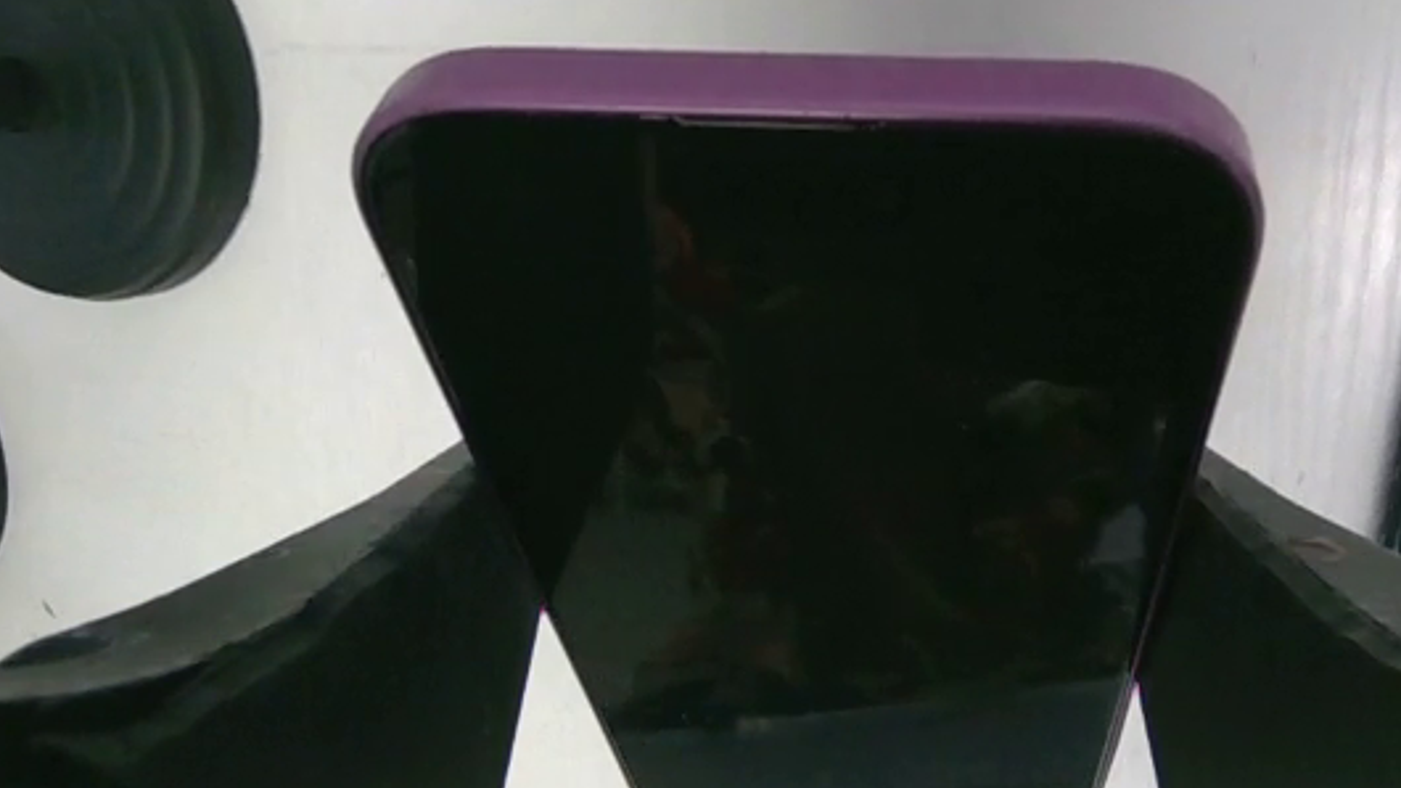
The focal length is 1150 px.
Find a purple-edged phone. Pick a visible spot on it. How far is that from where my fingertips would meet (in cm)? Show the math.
Where the fingertips would meet: at (842, 427), depth ≈ 14.9 cm
Purple-edged phone: at (823, 294), depth ≈ 9.5 cm
Forward = object depth − fingertip depth = 9.5 − 14.9 = -5.4 cm
Right of the fingertips ≈ -0.1 cm
Down from the fingertips ≈ -1.7 cm
Straight-line distance = √(forward² + right² + down²) = √((-5.4)² + (-0.1)² + (-1.7)²) = 5.7 cm
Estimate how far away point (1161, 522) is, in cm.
11.3
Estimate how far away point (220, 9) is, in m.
0.282
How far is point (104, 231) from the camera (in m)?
0.297
